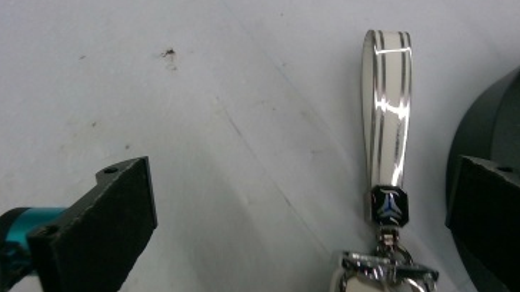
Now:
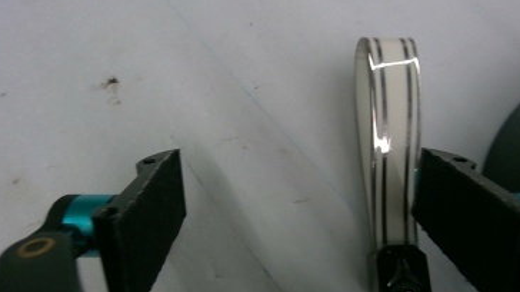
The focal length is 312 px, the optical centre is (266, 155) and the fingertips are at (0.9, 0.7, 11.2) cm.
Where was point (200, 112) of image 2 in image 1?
[240, 80]
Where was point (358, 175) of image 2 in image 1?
[359, 134]
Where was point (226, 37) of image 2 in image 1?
[261, 24]
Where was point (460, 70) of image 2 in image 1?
[443, 61]
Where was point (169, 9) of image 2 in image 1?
out of view
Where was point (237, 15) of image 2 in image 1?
[271, 6]
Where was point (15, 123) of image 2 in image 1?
[92, 80]
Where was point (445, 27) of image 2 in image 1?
[434, 27]
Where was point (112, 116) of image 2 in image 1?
[169, 79]
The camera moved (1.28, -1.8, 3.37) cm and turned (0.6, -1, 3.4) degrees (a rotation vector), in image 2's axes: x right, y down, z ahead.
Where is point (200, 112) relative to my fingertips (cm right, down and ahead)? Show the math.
Match in image 1: (240, 80)
Lens distortion: small
Corrected for the turn = (240, 80) rotated by (-0.6, 1, -3.4) degrees = (241, 85)
Disparity in x = 241 − 200 = 41 px
Pixels from centre = 241 − 266 = -25 px
Depth = (focal length × move right − pixels from centre × move ahead) / disparity = (312 × 1.28 − (-25) × 3.37) / 41 = (399.36 − (-84.25)) / 41 = 483.61 / 41 = 11.8 cm
Right of the camera = (x − centre x) × depth / focal length = (200 − 266) × 11.8 / 312 = -2.5 cm
Down from the camera = (y − centre y) × depth / focal length = (112 − 155) × 11.8 / 312 = -1.6 cm
Offset = (right, down, depth) − fingertips = (-2.5, -1.6, 11.8) − (0.9, 0.7, 11.2) = (-3.4, -2.3, 0.6) cm
If I closed now, would that point be between the fingertips? no
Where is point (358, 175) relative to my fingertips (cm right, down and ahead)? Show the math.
Match in image 1: (359, 134)
Lens distortion: small
Corrected for the turn = (359, 134) rotated by (-0.6, 1, -3.4) degrees = (364, 132)
Disparity in y = 132 − 175 = -43 px
Pixels from centre = 132 − 155 = -23 px
Depth = (focal length × move down − pixels from centre × move ahead) / disparity = (312 × (-1.8) − (-23) × 3.37) / (-43) = (-561.6 − (-77.51)) / (-43) = -484.09 / (-43) = 11.3 cm
Right of the camera = (x − centre x) × depth / focal length = (358 − 266) × 11.3 / 312 = 3.3 cm
Down from the camera = (y − centre y) × depth / focal length = (175 − 155) × 11.3 / 312 = 0.7 cm
Offset = (right, down, depth) − fingertips = (3.3, 0.7, 11.3) − (0.9, 0.7, 11.2) = (2.4, 0.0, 0.1) cm
If I closed now, would that point be between the fingertips? maybe
